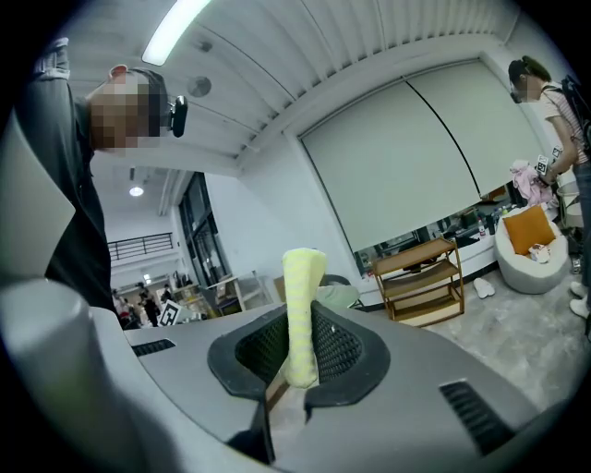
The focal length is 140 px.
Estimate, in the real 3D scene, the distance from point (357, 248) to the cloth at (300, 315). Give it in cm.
170.0 centimetres

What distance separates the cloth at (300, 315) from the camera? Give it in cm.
8.9 centimetres

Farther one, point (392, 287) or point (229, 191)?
point (229, 191)

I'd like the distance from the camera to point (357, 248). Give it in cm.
163.5 centimetres

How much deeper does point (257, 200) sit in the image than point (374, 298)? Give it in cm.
69.6 centimetres

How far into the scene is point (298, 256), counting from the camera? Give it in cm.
10.4 centimetres

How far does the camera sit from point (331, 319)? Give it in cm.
7.5 centimetres

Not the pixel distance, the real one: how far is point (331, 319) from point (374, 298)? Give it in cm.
166.0 centimetres

